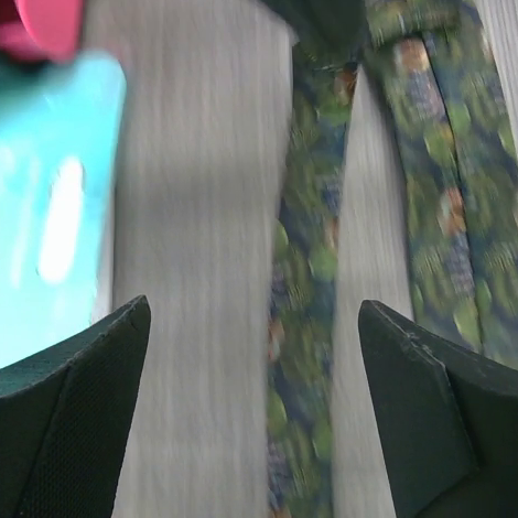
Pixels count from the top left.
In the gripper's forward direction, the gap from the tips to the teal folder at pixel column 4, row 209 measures 13.3 centimetres.
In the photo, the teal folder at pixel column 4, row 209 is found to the left of the gripper.
